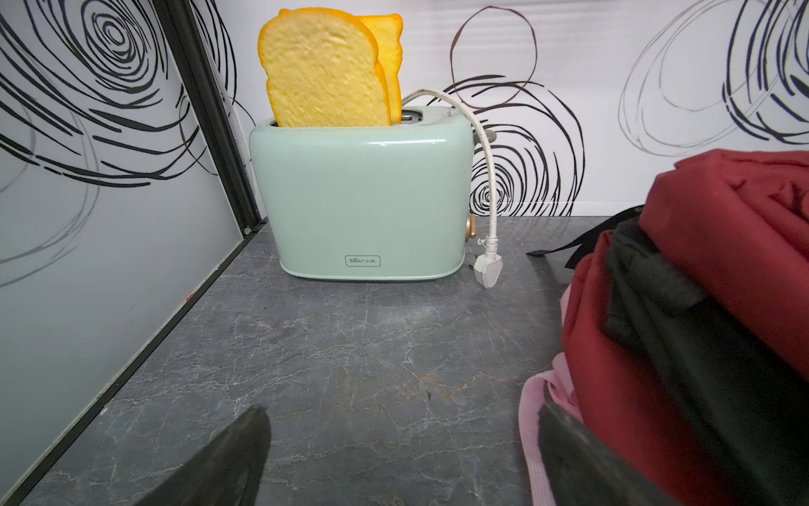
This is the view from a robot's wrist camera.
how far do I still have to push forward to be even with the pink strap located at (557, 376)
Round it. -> approx. 0.09 m
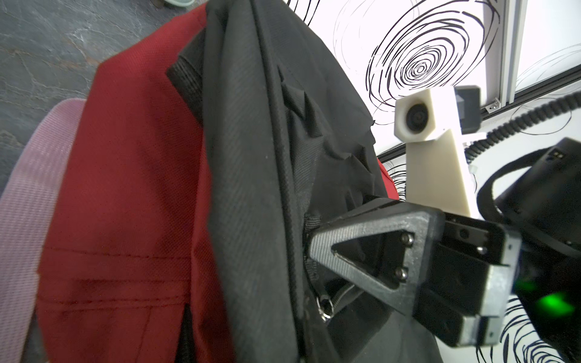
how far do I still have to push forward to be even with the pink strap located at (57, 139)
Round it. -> approx. 0.07 m
